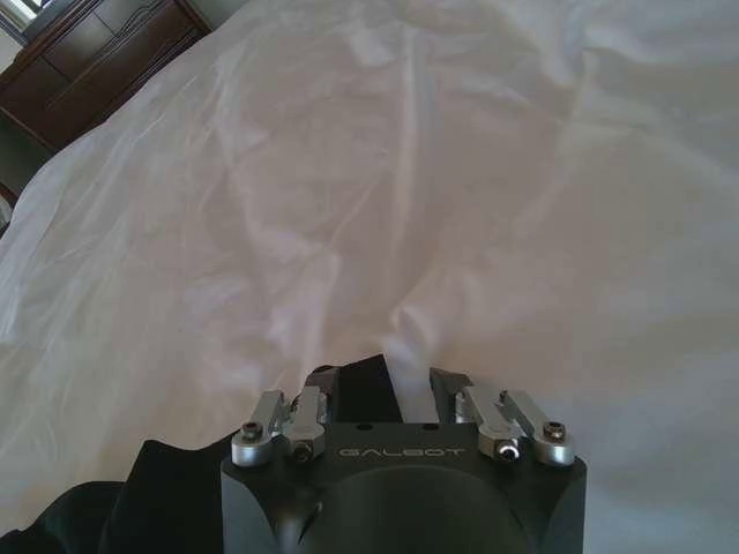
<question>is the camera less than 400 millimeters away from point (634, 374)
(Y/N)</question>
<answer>Y.</answer>
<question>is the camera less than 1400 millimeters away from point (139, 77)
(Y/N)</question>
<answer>N.</answer>
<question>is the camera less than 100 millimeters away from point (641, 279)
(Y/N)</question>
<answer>N.</answer>
